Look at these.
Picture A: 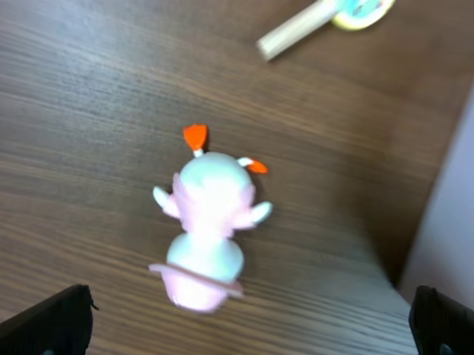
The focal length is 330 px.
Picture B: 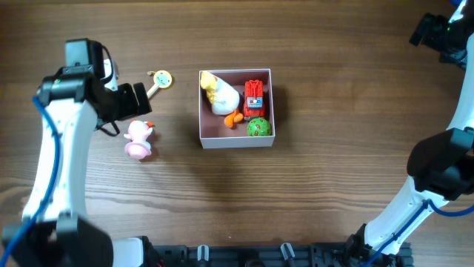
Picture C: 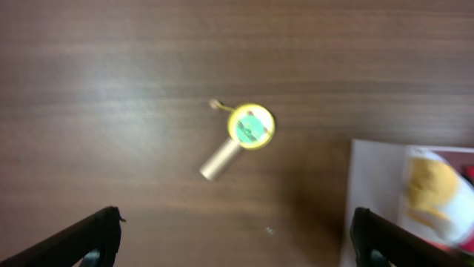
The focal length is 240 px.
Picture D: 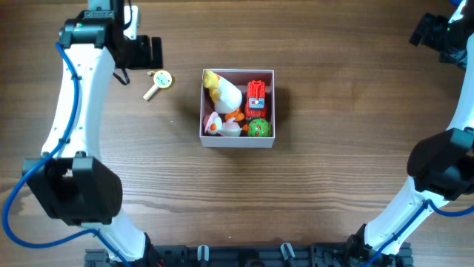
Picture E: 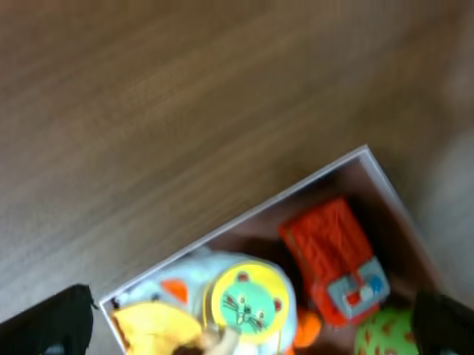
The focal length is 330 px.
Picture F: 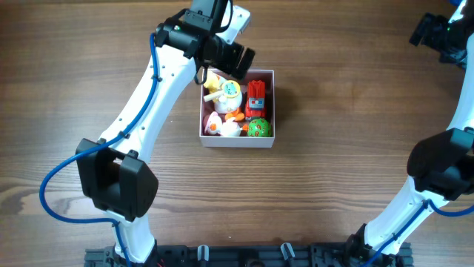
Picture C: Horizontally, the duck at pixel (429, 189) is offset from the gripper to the right.
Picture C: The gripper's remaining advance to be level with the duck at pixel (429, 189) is 81 millimetres.
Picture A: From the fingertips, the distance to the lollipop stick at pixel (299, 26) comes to 190 millimetres.
